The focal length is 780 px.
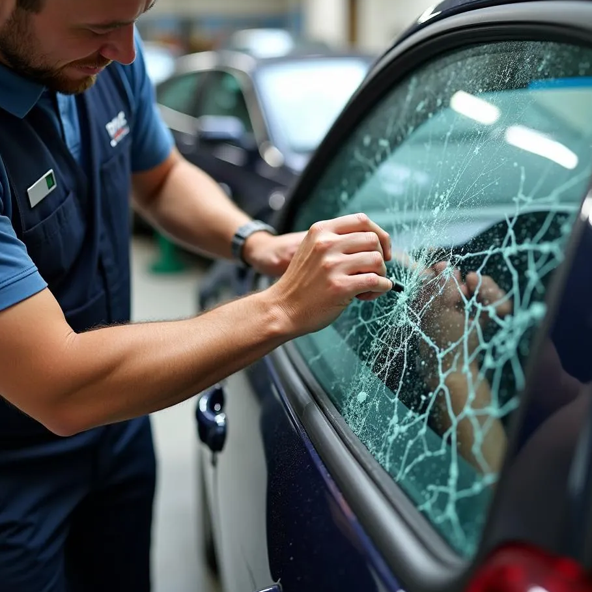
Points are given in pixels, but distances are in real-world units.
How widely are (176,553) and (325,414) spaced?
157cm

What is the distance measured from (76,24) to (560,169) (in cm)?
68

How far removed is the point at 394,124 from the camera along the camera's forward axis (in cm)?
131

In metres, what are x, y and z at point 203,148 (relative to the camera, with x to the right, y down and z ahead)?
(-0.52, -0.83, 4.36)

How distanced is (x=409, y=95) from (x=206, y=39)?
19.9m

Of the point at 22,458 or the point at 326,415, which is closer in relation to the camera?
the point at 326,415

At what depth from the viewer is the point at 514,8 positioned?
2.98 ft

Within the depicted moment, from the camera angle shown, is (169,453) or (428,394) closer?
(428,394)

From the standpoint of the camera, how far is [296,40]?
34.5 ft

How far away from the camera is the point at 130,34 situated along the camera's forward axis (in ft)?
3.69

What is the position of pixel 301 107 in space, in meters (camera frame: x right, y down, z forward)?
(0.03, -0.91, 3.76)

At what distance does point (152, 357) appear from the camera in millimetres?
1015

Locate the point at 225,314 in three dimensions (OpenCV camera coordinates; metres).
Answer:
(-0.09, 0.02, 1.04)

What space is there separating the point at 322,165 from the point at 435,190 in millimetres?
509

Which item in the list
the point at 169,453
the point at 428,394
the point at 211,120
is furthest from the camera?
the point at 211,120

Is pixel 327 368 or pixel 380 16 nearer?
pixel 327 368

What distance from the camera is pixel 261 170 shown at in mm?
3557

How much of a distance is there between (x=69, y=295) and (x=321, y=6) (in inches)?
743

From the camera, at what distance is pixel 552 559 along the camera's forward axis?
0.57 meters

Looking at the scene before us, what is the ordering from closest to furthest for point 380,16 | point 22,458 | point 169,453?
point 22,458, point 169,453, point 380,16

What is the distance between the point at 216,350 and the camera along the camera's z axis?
3.33 feet

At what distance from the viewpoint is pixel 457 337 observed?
840 mm

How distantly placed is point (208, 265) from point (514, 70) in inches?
185
